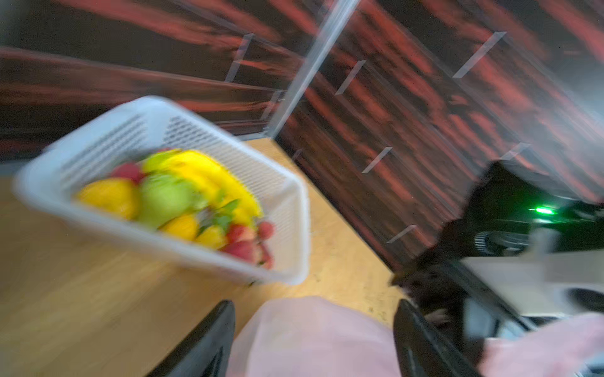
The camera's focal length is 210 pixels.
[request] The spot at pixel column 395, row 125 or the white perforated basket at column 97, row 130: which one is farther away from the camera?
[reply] spot at pixel column 395, row 125
